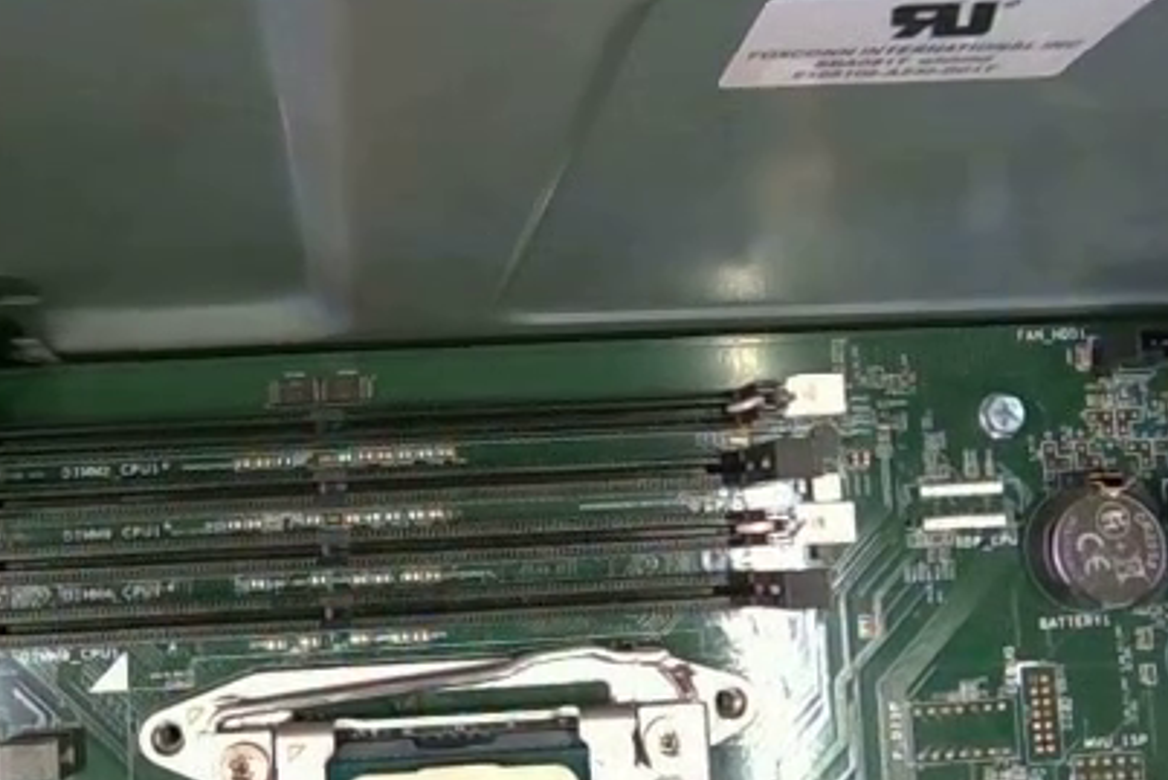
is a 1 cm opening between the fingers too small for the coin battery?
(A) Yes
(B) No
(A) Yes
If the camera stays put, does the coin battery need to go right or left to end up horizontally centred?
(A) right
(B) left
(B) left
